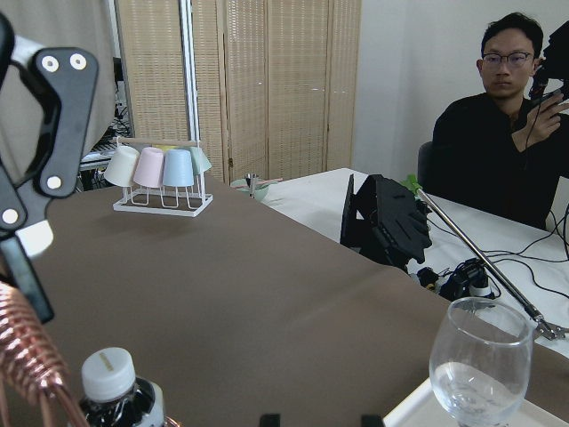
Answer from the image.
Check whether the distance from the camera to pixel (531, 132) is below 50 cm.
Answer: no
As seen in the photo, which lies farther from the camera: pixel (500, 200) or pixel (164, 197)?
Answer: The more distant is pixel (500, 200).
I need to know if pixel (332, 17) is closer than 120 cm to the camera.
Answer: no
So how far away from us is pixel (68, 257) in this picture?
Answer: 83 cm.
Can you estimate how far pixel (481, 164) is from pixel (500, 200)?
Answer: Somewhere around 14 cm.
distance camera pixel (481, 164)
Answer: Its depth is about 142 cm.
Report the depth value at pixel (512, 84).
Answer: 135 cm from the camera.
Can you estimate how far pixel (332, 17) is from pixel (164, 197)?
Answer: approx 161 cm
